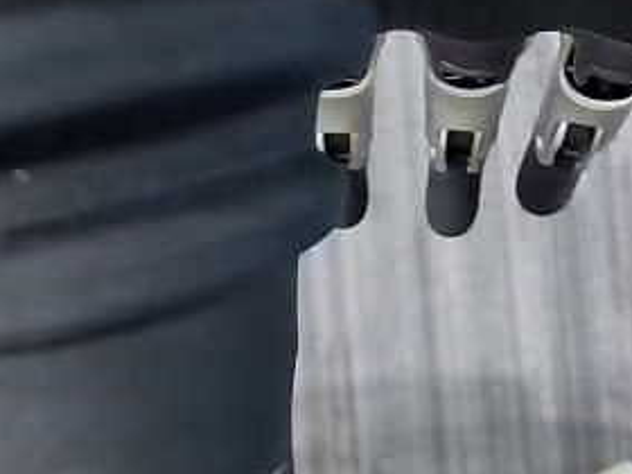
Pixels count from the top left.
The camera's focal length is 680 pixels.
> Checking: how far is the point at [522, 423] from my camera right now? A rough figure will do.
approximately 0.59m
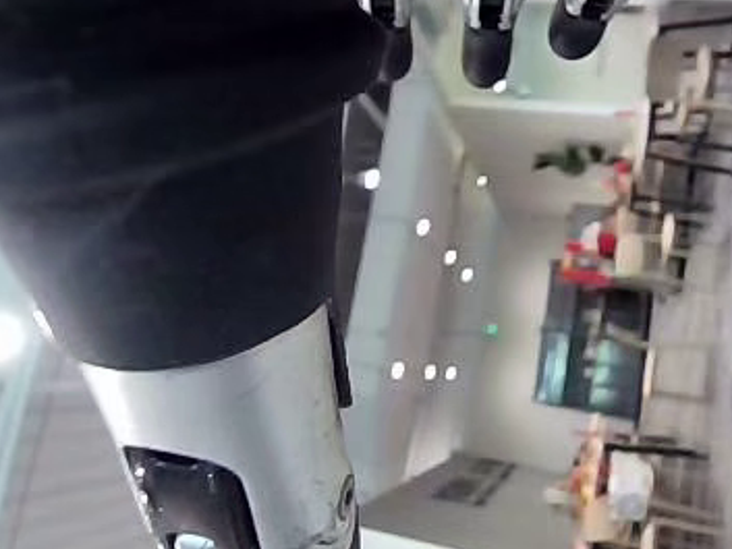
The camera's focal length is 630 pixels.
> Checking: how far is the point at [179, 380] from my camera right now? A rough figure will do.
approximately 0.06m
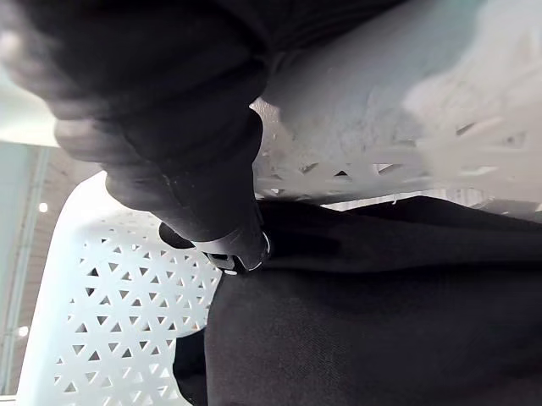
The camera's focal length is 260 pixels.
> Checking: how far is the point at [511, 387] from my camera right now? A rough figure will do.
approximately 0.09m
